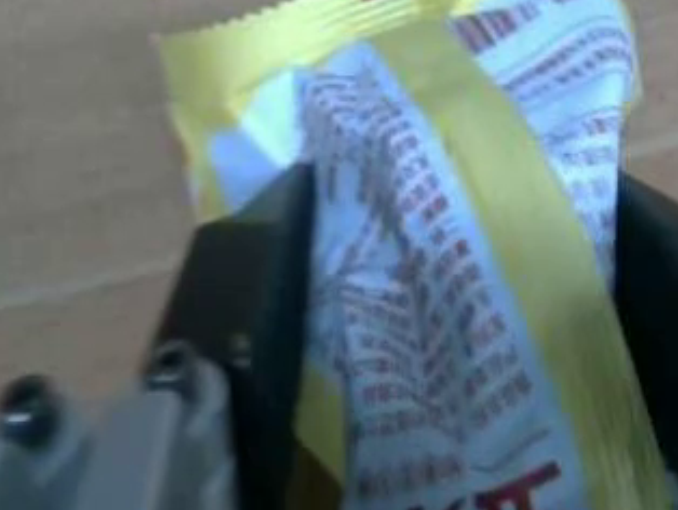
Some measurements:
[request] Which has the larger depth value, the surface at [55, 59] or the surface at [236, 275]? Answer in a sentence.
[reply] Given the surface at [55, 59] and the surface at [236, 275], the farther one from the lens is the surface at [55, 59].
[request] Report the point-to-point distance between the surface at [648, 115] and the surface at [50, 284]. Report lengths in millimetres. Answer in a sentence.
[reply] The Euclidean distance from the surface at [648, 115] to the surface at [50, 284] measures 111 mm.
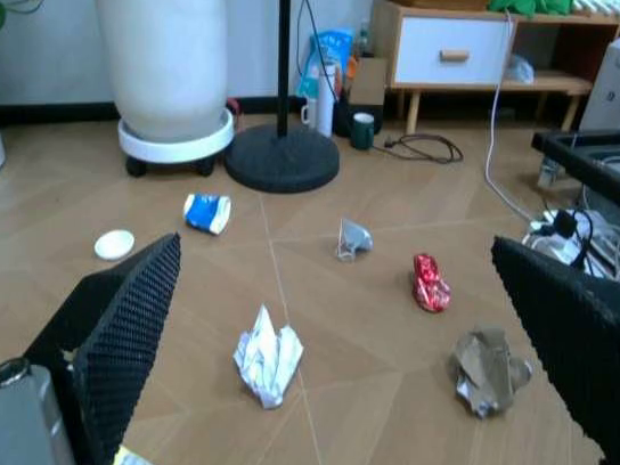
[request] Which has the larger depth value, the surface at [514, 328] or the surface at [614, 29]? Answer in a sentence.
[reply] Given the surface at [514, 328] and the surface at [614, 29], the farther one from the lens is the surface at [614, 29].
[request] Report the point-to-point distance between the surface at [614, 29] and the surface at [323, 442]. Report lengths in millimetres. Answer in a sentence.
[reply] The Euclidean distance from the surface at [614, 29] to the surface at [323, 442] measures 1847 mm.
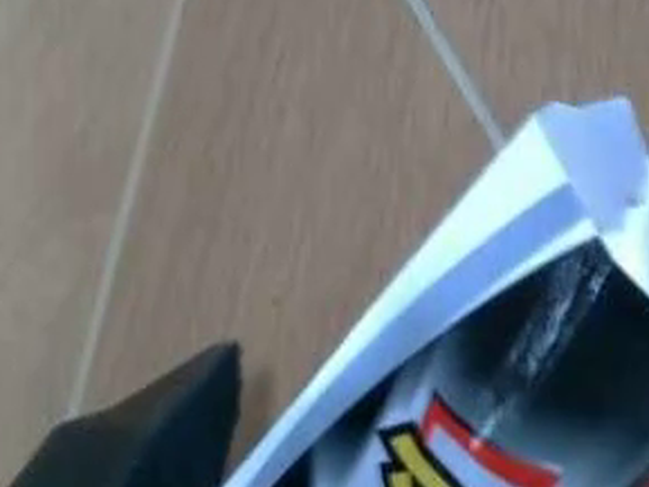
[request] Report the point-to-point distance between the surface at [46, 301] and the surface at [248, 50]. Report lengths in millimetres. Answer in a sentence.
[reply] The Euclidean distance from the surface at [46, 301] to the surface at [248, 50] measures 58 mm.
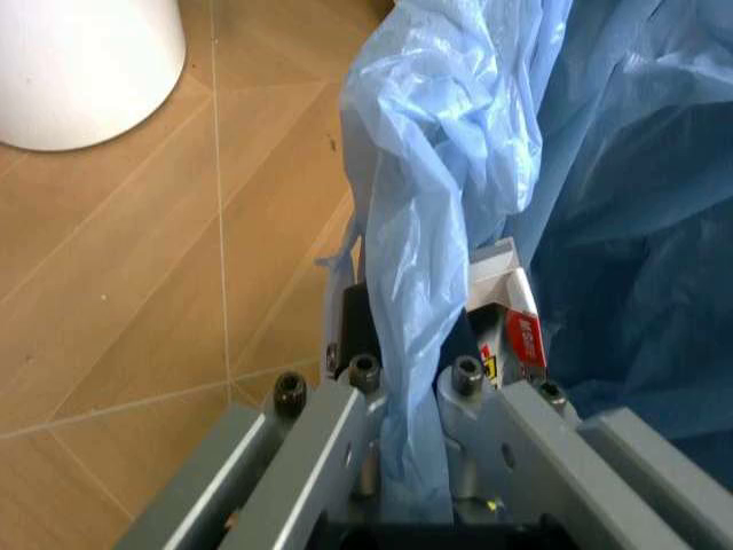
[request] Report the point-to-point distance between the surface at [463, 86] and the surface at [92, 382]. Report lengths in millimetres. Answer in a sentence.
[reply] The Euclidean distance from the surface at [463, 86] to the surface at [92, 382] measures 516 mm.
